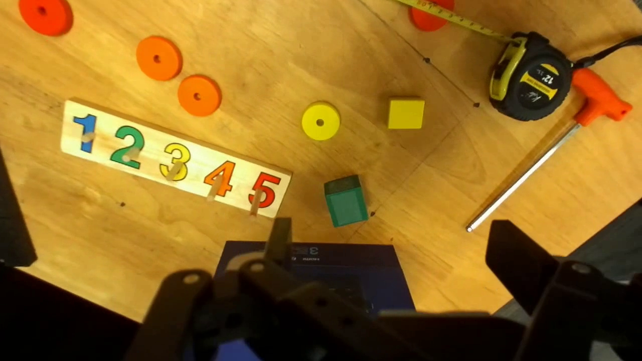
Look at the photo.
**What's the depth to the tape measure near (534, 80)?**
approx. 31.2 cm

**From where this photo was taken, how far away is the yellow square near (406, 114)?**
approx. 34.5 cm

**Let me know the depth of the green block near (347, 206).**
approx. 36.9 cm

